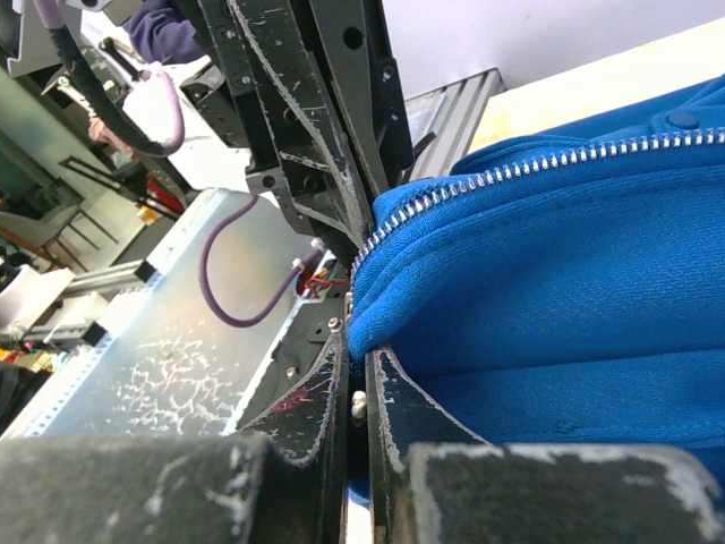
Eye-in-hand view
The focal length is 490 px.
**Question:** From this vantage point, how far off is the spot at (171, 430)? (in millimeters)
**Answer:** 461 millimeters

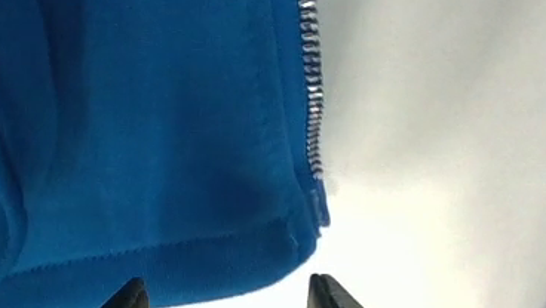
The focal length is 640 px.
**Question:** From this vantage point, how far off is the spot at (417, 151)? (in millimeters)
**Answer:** 173 millimeters

